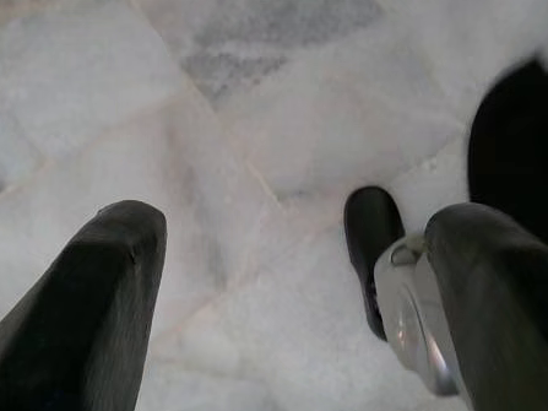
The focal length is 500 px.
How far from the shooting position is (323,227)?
64.0 cm

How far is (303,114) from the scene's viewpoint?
63.2 cm

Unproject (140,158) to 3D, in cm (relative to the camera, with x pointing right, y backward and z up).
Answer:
(-17.6, -65.3, 6.1)

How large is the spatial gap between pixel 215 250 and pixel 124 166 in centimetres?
16.5

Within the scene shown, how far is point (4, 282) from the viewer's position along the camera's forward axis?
0.680 m

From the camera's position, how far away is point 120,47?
64.5 centimetres

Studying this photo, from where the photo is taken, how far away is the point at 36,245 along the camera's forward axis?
673 millimetres

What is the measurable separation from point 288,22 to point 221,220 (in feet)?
0.875

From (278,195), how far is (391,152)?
152 millimetres

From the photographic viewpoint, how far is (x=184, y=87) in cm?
64.1

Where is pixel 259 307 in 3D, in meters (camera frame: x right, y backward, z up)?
(-0.019, -0.653, -0.133)

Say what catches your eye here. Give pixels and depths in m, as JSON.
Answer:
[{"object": "marble floor", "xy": [174, 82], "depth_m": 0.642}]

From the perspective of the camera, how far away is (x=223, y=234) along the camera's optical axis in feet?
2.133

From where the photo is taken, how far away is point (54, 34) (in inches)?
25.65

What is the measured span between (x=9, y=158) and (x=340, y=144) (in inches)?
17.62
